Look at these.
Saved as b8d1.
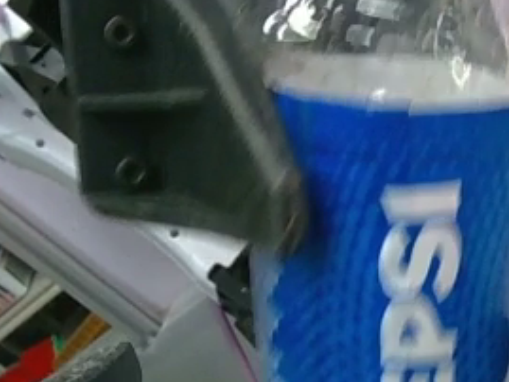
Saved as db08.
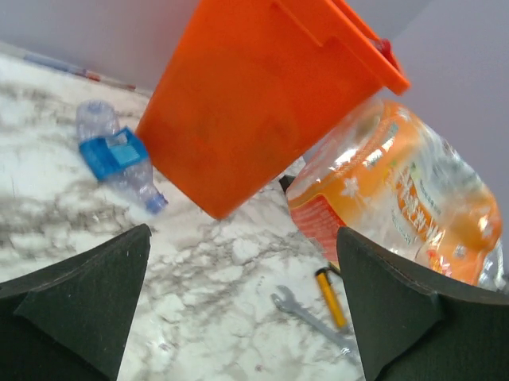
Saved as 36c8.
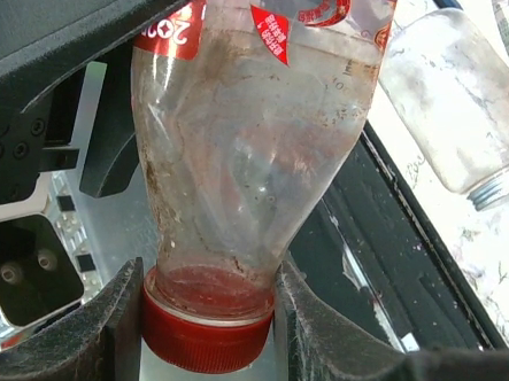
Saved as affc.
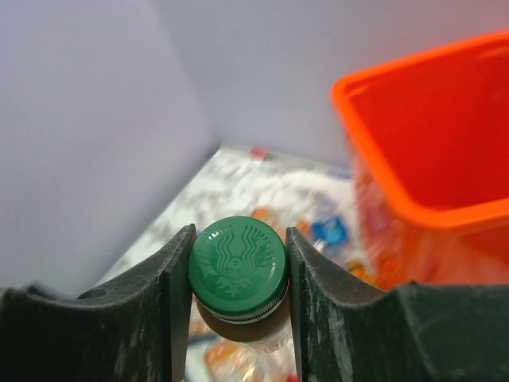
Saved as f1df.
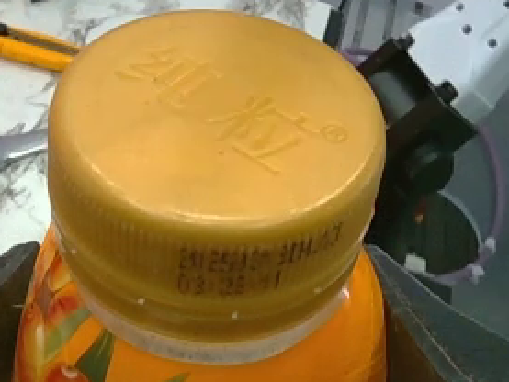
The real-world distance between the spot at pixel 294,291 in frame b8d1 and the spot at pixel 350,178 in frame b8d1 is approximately 2.2 centimetres.
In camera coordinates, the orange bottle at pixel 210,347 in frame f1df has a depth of 8.7 centimetres.
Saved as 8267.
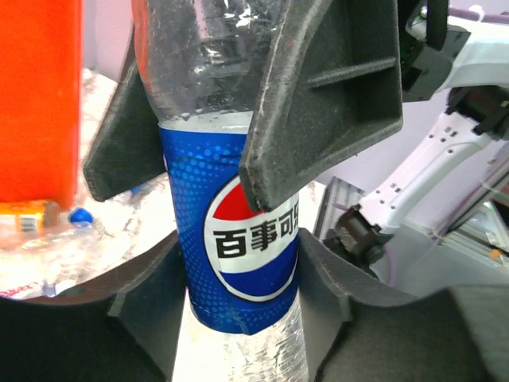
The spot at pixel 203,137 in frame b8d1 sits 13.3 centimetres from the camera.
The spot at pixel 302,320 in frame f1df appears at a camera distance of 8.9 centimetres.
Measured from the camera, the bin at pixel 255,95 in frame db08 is 42.7 centimetres away.
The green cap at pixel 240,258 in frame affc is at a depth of 12.5 centimetres.
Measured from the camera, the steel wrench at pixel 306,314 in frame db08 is 58.2 centimetres away.
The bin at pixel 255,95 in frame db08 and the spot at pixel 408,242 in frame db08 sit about 29.6 centimetres from each other.
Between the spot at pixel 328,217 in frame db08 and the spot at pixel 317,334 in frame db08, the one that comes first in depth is the spot at pixel 328,217 in frame db08.
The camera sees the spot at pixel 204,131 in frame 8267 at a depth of 9.1 centimetres.
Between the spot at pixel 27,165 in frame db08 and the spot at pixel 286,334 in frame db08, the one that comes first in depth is the spot at pixel 27,165 in frame db08.
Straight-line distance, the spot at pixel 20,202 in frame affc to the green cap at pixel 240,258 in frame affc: 73.4 centimetres.
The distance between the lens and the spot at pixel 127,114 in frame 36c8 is 15.9 centimetres.
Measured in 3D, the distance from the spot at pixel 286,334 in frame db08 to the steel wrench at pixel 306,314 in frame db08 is 6.9 centimetres.
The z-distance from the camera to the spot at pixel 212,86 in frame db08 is 44.2 centimetres.
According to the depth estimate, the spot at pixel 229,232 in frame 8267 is 10.3 centimetres from the camera.
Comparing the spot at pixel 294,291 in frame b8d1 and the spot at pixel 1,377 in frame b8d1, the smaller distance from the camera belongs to the spot at pixel 294,291 in frame b8d1.
